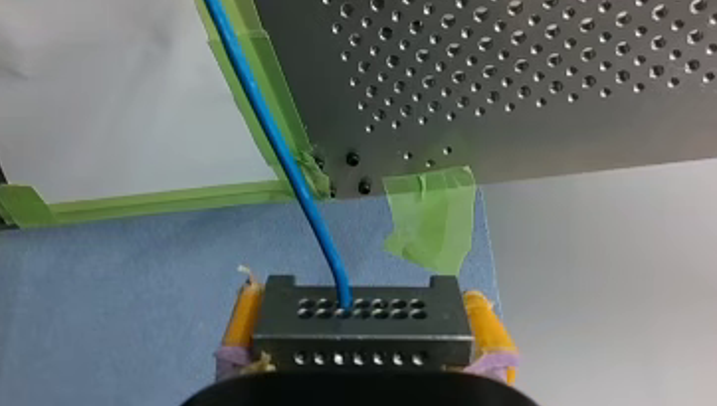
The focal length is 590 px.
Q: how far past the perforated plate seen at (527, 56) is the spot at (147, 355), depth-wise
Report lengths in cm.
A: 30.0 cm
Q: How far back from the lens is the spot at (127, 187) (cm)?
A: 53.4 cm
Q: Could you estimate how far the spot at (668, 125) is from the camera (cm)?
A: 40.6 cm
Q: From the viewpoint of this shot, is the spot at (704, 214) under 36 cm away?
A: No
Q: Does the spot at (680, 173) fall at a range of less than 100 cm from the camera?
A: Yes
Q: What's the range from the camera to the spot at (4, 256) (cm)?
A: 65.2 cm
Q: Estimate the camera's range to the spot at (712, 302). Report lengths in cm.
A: 68.1 cm
